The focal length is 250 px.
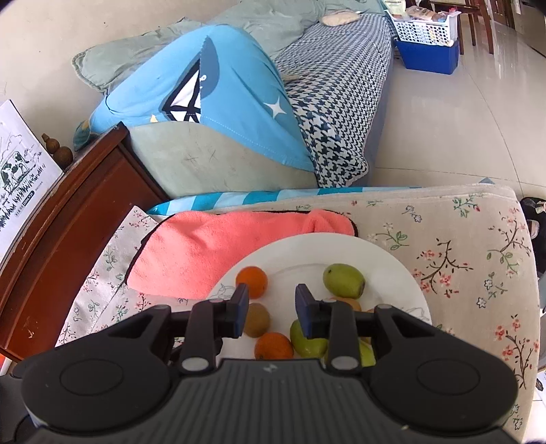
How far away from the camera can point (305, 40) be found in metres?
0.905

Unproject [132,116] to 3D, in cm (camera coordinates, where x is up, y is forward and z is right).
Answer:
(18.4, 34.3, -22.2)

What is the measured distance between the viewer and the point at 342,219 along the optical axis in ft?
0.812

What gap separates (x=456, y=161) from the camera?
0.637 metres

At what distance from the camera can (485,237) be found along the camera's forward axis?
6.84 inches

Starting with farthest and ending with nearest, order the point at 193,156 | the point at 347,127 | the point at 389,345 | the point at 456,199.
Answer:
the point at 347,127
the point at 193,156
the point at 456,199
the point at 389,345

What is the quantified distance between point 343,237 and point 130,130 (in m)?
0.404

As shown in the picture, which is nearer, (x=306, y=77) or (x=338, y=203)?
(x=338, y=203)

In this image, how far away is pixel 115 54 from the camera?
0.521m

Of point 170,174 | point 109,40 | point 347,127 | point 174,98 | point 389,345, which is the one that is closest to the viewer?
point 389,345

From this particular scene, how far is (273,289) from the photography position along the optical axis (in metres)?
0.233

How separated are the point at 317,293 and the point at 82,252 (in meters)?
0.389

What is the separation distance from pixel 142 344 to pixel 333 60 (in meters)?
0.705

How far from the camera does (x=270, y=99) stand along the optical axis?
26.4 centimetres

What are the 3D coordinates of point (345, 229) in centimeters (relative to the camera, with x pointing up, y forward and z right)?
(0.1, 23.9, 7.4)

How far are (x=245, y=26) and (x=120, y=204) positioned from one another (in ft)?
2.985

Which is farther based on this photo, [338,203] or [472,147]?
[472,147]

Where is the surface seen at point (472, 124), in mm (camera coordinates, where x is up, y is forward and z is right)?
(414, 696, 801)

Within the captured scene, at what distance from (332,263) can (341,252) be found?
13mm

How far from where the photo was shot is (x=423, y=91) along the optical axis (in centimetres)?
96.4

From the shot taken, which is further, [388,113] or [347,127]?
[388,113]

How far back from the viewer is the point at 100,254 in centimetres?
38.0
